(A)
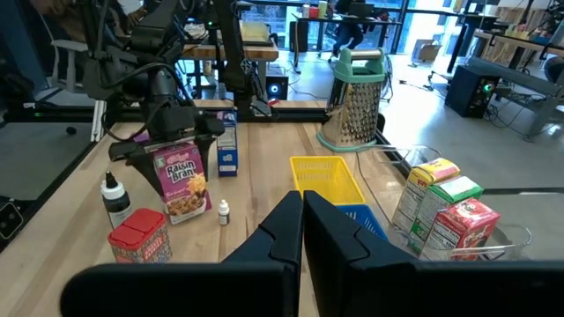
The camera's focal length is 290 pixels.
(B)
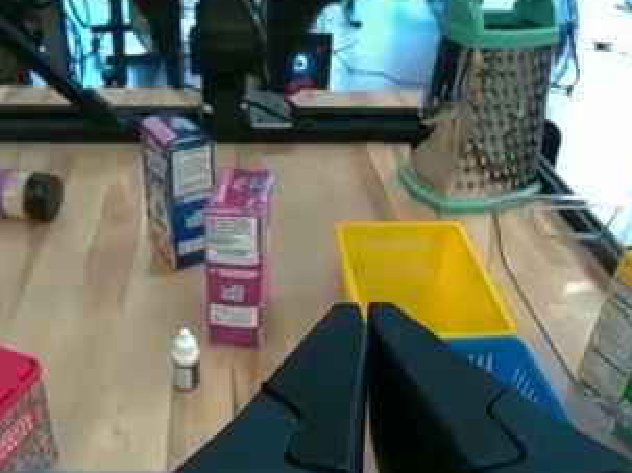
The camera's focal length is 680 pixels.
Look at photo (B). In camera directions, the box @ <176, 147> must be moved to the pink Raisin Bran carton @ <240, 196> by 0.061 m to the right, 0.044 m down and 0.073 m back.
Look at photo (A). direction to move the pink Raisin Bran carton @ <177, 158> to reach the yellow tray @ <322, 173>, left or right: right
